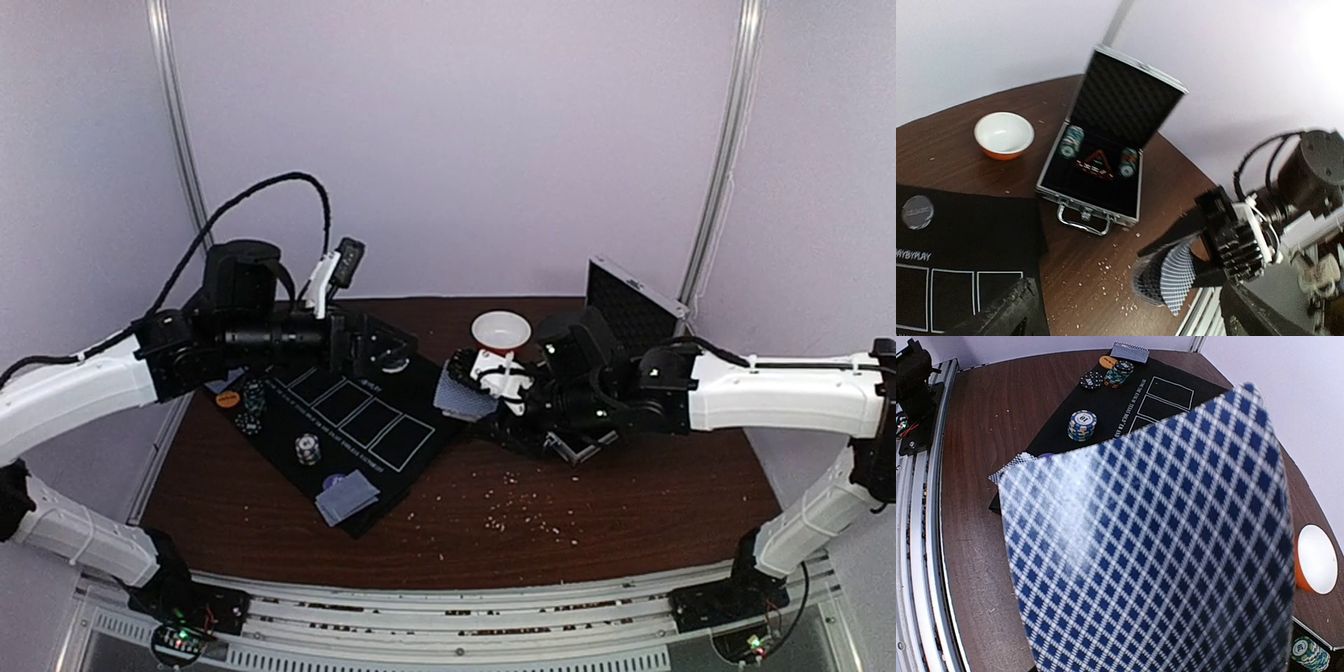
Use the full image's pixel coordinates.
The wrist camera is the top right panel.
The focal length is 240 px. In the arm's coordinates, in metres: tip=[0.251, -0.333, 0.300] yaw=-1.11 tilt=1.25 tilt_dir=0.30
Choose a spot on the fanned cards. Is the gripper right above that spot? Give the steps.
Fanned cards: pixel (1172, 276)
Going straight down, the gripper lands at: (1047, 333)
Offset right in the picture ≈ 0.060 m
Offset up in the picture ≈ 0.034 m
Picture right, in the arm's axes = (cos(yaw), sin(yaw)) = (cos(-1.11), sin(-1.11)) = (0.445, -0.896)
Picture up, in the arm's axes = (-sin(yaw), cos(yaw)) = (0.896, 0.445)
Move = offset right × picture right + offset up × picture up = 0.060 × (0.445, -0.896) + 0.034 × (0.896, 0.445) = (0.057, -0.039) m
Goal = tip + move = (0.251, -0.333) + (0.057, -0.039) = (0.308, -0.372) m
Length of the move = √(0.057² + (-0.039)²) = 0.069 m
Lined up (within 0.02 m)? 0.069 ≥ 0.02, so no
